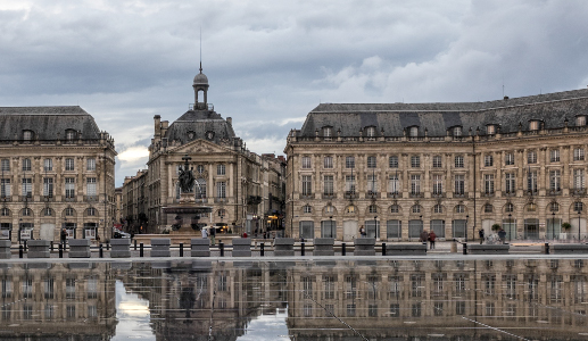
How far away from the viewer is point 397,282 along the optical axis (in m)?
23.4

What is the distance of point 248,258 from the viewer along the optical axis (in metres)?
39.5

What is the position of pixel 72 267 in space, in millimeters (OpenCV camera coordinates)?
(-9141, 4002, 31891)

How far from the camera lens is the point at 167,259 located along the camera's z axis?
37.9 m

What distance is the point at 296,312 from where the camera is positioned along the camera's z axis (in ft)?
50.4

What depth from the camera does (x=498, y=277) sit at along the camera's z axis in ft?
82.6

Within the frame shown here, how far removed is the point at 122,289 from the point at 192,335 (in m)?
9.19

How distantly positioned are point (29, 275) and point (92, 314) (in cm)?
1259

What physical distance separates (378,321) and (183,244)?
129 ft

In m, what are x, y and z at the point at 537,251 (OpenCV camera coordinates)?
(14.38, 4.99, 50.04)

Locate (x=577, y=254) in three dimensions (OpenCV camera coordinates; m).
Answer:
(15.57, 4.78, 46.80)

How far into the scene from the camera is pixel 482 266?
3230 centimetres

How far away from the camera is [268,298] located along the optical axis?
18.2m

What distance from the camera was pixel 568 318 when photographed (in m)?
14.5

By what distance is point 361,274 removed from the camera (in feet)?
89.6
